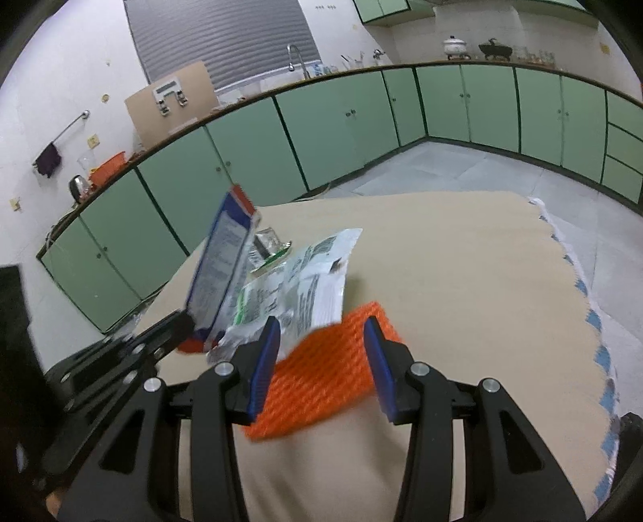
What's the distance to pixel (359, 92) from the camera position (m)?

1.406 metres

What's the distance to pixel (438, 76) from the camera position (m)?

1.413 metres

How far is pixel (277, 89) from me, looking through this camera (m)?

1.153 metres

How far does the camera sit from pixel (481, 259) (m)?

0.208 metres

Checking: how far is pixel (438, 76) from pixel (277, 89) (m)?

1.323 metres

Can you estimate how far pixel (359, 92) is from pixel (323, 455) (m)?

1.846 metres

